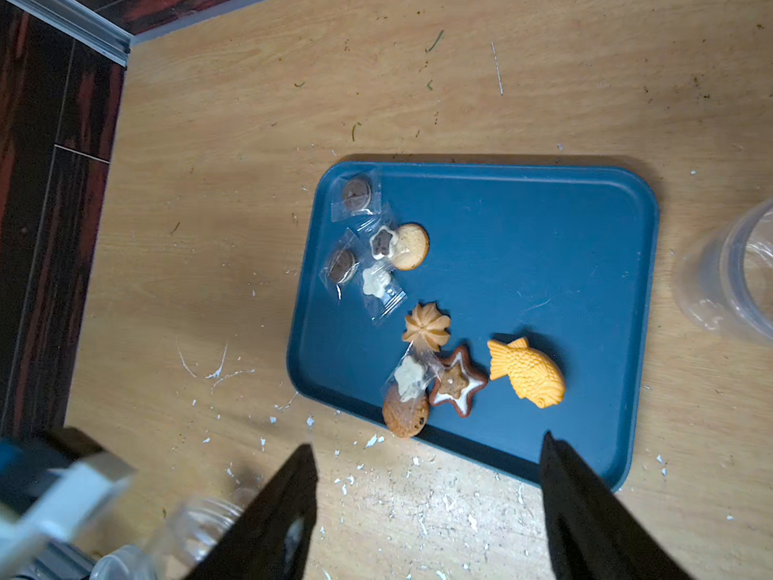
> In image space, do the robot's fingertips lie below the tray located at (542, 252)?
yes
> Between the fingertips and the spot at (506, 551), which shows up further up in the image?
the fingertips
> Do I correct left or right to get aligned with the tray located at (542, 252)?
right
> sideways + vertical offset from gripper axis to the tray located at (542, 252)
9.1 cm right and 3.3 cm down
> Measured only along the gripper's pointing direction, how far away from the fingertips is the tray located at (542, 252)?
about 19.2 cm
